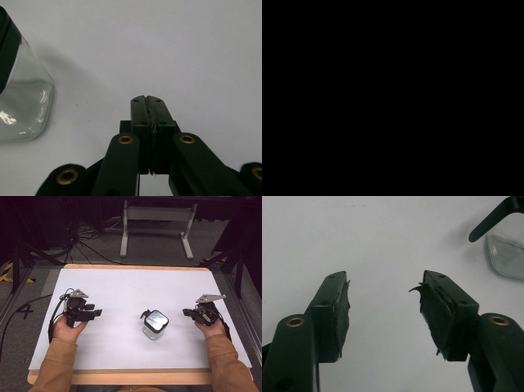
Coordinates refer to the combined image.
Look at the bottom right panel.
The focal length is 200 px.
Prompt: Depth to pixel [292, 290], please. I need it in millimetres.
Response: Its depth is about 183 millimetres.

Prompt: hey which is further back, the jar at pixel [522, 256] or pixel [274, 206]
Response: The jar at pixel [522, 256].

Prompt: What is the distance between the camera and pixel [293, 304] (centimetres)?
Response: About 17.7 centimetres from the camera.

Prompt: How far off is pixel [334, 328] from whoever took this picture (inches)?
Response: 3.1 inches from the camera.

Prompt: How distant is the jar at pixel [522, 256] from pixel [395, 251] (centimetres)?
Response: approx 17.5 centimetres

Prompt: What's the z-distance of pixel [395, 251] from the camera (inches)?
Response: 9.3 inches, roughly.

